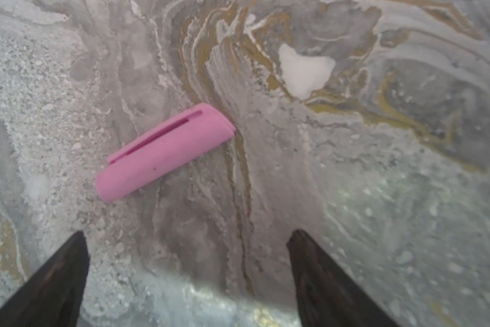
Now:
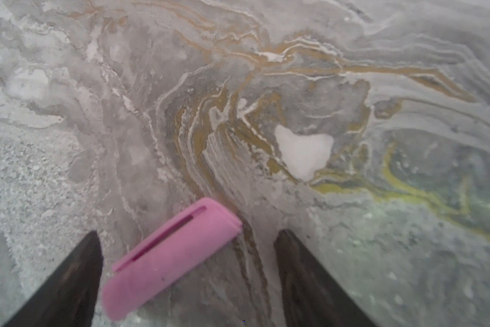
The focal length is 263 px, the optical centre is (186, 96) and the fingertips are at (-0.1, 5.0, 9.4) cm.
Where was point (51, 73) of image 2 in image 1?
out of view
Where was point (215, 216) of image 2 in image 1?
[211, 119]
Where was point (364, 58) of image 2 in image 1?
out of view
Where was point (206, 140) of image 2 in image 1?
[210, 52]
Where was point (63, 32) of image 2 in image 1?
out of view
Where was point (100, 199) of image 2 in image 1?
[100, 99]
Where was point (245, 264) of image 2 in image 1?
[232, 169]
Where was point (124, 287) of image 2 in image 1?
[117, 175]
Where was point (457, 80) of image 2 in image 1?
[469, 17]
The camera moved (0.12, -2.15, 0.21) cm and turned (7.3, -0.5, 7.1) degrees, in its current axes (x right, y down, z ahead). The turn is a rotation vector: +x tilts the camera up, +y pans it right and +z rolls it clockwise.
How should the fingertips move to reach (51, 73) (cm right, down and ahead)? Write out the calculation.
Match in image 1: out of view, so can't triangulate
Estimated depth ≈ 12.9 cm
Right of the camera = (x - centre x) * depth / focal length = (51 - 186) * 12.9 / 263 = -6.6 cm
Down from the camera = (y - centre y) * depth / focal length = (73 - 96) * 12.9 / 263 = -1.1 cm
From the fingertips = (right, down, depth) - fingertips = (-6.6, -1.1, 12.9) - (-0.1, 5.0, 9.4) = (-6.5, -6.1, 3.5) cm
Between the fingers? no
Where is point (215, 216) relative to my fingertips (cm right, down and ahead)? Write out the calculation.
Match in image 1: (211, 119)
Lens distortion: small, but non-square pixels can throw off triangulation
Estimated depth ≈ 9.6 cm
Right of the camera ≈ 1.0 cm
Down from the camera ≈ 4.1 cm
From the fingertips = (right, down, depth) - fingertips = (1.0, 4.1, 9.6) - (-0.1, 5.0, 9.4) = (1.1, -0.9, 0.2) cm
Between the fingers? maybe
